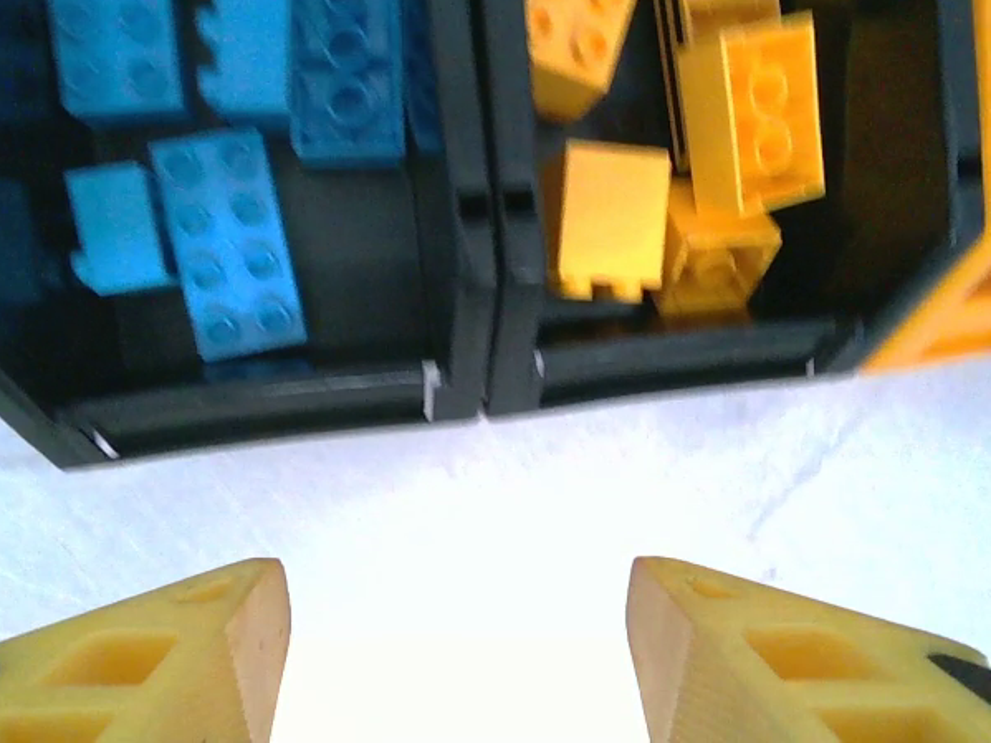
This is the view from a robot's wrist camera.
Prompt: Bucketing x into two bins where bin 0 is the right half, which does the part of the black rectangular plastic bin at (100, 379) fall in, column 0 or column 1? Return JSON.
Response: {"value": "column 1"}

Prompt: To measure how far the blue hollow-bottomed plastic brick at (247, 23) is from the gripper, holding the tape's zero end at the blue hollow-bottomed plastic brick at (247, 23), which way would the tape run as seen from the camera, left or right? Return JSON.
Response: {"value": "right"}

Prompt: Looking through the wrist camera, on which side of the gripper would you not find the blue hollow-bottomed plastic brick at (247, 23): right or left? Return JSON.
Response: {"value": "right"}

